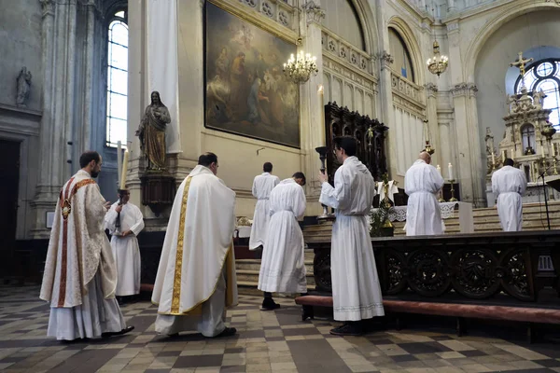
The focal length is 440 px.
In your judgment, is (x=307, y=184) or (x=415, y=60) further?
(x=415, y=60)

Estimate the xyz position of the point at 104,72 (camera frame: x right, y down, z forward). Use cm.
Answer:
(-601, -390, 1496)

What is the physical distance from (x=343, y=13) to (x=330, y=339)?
14.6 meters

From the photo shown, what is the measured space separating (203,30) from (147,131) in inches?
119

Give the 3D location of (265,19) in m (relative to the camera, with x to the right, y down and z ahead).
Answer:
(-0.39, -4.50, 11.77)

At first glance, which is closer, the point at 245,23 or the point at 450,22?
the point at 245,23

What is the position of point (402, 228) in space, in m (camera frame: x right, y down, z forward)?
(2.72, 0.94, 9.71)

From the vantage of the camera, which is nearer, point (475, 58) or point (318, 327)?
point (318, 327)

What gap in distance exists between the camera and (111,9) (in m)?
15.4

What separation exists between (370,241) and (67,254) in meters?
2.80

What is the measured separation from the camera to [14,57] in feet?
40.2

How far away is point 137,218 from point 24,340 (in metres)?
2.68

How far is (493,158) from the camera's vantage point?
17062 millimetres

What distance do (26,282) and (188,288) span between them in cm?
876

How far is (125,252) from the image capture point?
6383 mm

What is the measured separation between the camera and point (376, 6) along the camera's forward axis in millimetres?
17172

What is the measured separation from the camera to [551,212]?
8836 millimetres

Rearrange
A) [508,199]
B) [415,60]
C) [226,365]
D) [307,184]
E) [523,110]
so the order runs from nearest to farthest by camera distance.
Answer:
[226,365] → [508,199] → [307,184] → [523,110] → [415,60]

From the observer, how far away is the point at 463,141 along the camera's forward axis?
19766 mm

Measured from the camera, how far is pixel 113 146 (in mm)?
14898

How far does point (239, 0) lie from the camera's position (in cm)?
1120

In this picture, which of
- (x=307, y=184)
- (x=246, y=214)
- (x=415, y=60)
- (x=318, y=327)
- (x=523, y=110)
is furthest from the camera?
(x=415, y=60)

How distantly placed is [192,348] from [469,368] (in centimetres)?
205
